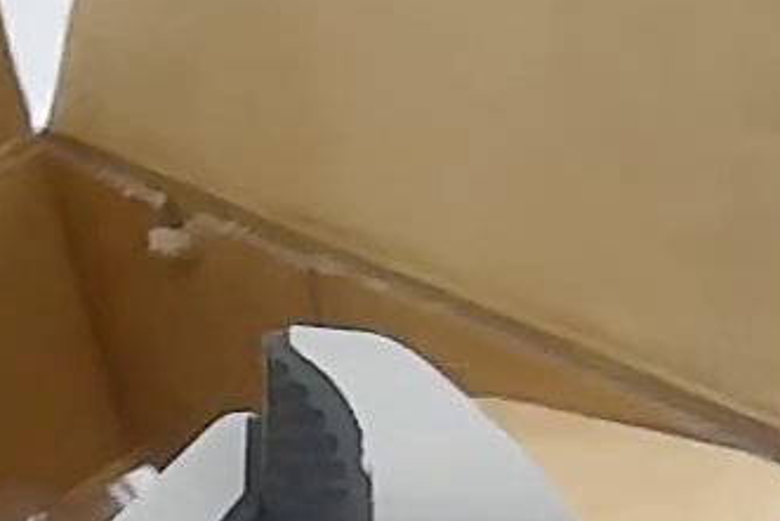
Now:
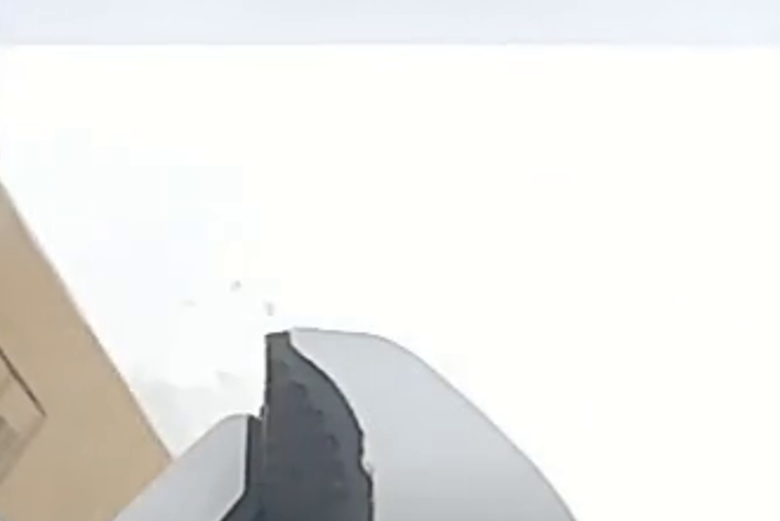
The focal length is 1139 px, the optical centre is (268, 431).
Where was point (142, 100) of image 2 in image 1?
hidden
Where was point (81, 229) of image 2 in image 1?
hidden
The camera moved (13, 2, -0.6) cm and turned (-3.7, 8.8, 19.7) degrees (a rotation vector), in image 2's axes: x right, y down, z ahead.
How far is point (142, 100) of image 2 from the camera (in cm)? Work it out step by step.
In image 1: hidden, so can't triangulate
Depth by eye ≈ 52.6 cm
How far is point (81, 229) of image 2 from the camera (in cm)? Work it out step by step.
In image 1: hidden, so can't triangulate
Depth by eye ≈ 48.1 cm
